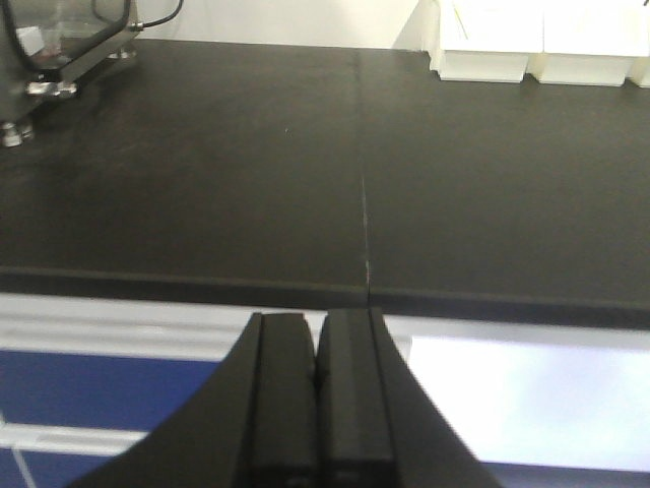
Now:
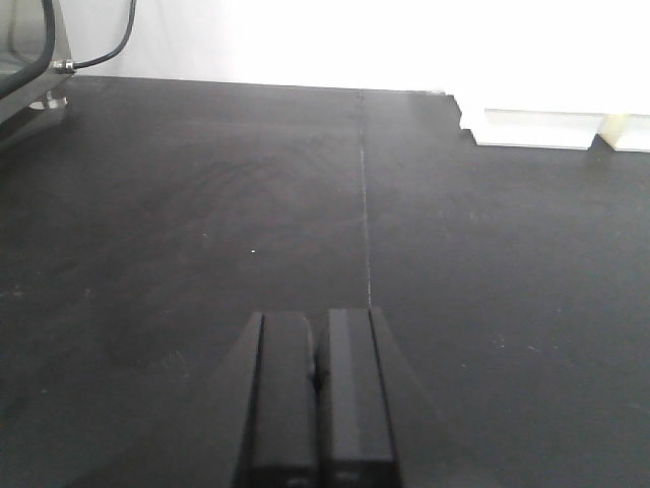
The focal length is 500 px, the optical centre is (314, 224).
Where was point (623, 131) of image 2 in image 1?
[544, 67]
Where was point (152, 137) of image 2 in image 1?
[204, 75]
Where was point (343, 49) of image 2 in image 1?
[343, 16]
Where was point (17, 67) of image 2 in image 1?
[102, 27]
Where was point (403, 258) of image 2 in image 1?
[382, 133]
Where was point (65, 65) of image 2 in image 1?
[137, 24]
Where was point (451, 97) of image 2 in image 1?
[425, 52]
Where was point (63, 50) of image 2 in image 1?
[134, 14]
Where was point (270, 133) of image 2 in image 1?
[289, 73]
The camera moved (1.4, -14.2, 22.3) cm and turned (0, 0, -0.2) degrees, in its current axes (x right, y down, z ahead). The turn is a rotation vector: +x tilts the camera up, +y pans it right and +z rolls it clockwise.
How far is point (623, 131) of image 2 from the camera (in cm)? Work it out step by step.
Same point in image 1: (544, 67)
Lens distortion: small
With the camera's turn undone = (544, 67) rotated by (0, 0, 0.2) degrees = (545, 68)
Disparity in x = 545 - 623 = -78 px
Pixels from centre = 545 - 314 = 231 px
Depth = (focal length · move right - pixels from centre · move ahead) / disparity = (500 · 1.4 - 231 · 22.3) / (-78) = (700 - 5151.3) / (-78) = -4451.3 / (-78) = 57.1 cm
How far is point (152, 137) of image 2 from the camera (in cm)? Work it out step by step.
Same point in image 1: (204, 75)
Lens distortion: small
With the camera's turn undone = (204, 75) rotated by (0, 0, 0.2) degrees = (205, 75)
Disparity in y = 75 - 137 = -62 px
Pixels from centre = 75 - 224 = -149 px
Depth = (focal length · move down - pixels from centre · move ahead) / disparity = (500 · (-14.2) - (-149) · 22.3) / (-62) = (-7100 - (-3322.7)) / (-62) = -3777.3 / (-62) = 60.9 cm
